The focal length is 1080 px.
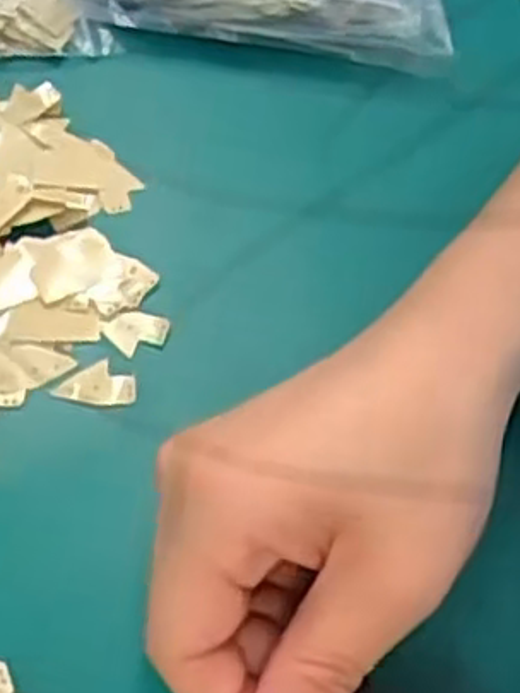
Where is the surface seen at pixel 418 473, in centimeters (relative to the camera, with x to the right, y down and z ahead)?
(3.5, 2.7, 24.5)

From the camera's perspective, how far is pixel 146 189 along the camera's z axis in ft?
1.276

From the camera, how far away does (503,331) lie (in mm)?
269

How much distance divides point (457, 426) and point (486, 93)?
0.689 feet

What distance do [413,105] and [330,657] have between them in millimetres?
242

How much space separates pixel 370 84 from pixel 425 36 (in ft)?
0.093

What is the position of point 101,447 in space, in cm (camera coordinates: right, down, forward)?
(-4.9, 3.1, 33.9)

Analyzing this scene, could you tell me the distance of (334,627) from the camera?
24.3 centimetres

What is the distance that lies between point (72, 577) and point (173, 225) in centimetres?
13.0

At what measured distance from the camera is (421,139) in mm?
411

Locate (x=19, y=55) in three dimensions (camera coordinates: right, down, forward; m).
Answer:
(-0.093, -0.113, 0.408)

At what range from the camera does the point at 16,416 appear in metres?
0.340

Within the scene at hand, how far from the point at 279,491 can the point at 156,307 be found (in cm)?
13.8

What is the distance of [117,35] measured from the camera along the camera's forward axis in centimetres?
41.8

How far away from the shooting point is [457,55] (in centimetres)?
42.1

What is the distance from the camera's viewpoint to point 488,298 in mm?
276

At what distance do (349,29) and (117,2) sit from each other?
0.303 ft

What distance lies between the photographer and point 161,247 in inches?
14.79
